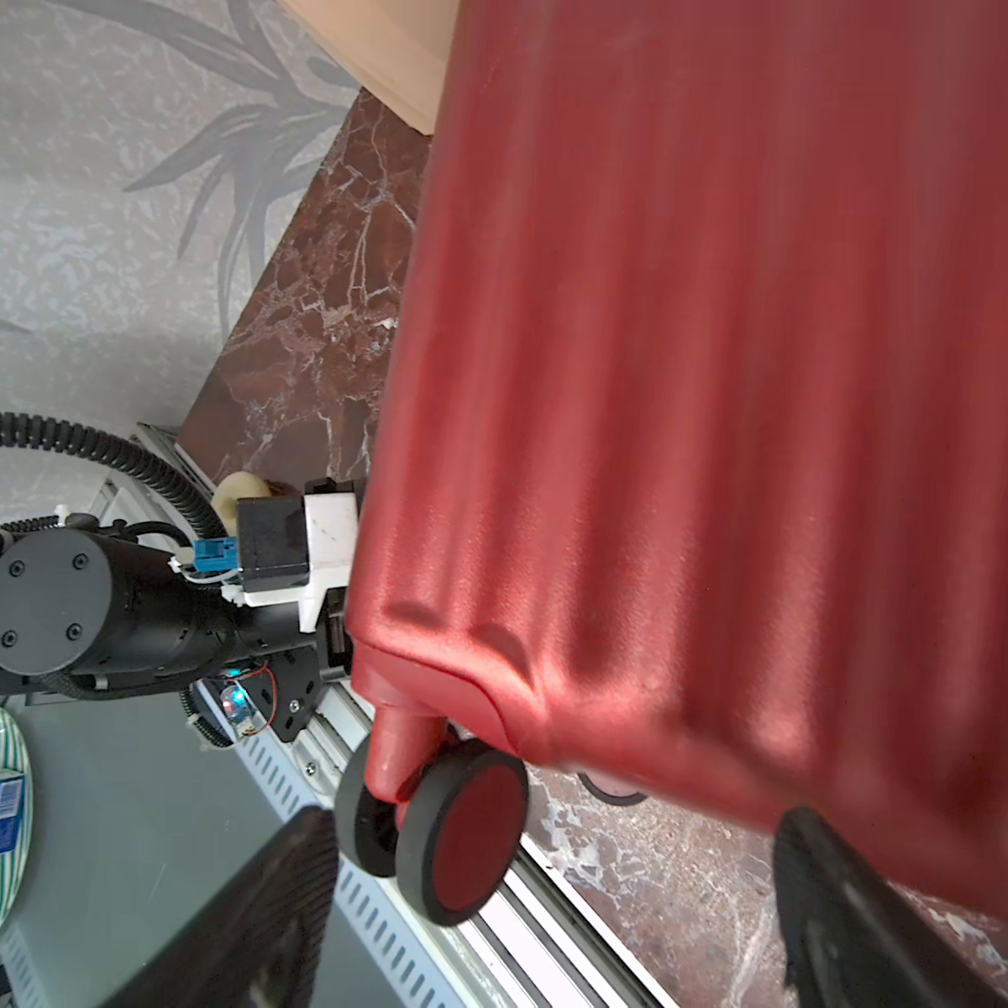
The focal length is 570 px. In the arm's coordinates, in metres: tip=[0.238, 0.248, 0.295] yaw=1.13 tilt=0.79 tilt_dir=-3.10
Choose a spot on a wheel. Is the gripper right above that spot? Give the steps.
Wheel: at (470, 800)
Going straight down, the gripper lands at: (629, 778)
Offset right in the picture: about -0.066 m
Offset up in the picture: about -0.019 m
Picture right, in the arm's axes = (cos(yaw), sin(yaw)) = (cos(1.13), sin(1.13)) = (0.427, 0.904)
Picture up, in the arm's axes = (-sin(yaw), cos(yaw)) = (-0.904, 0.427)
Move = offset right * picture right + offset up * picture up = -0.066 * (0.427, 0.904) + (-0.019) * (-0.904, 0.427) = (-0.011, -0.068) m
Target = tip + move = (0.238, 0.248) + (-0.011, -0.068) = (0.227, 0.180) m
Length of the move = sqrt((-0.011)^2 + (-0.068)^2) = 0.069 m
Lined up (within 0.02 m)? 0.069 >= 0.02, so no
